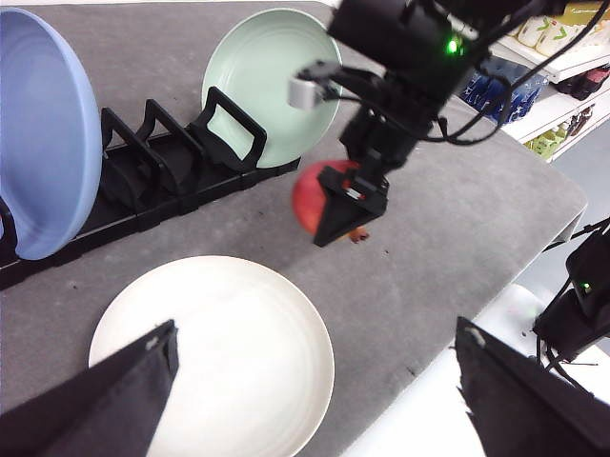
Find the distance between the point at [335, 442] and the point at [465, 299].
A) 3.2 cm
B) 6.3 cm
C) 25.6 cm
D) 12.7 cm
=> C
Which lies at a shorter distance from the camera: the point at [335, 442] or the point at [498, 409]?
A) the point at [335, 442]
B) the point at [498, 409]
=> B
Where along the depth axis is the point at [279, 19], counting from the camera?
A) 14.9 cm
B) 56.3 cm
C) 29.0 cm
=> B
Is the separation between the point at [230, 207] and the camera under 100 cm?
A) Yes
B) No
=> A
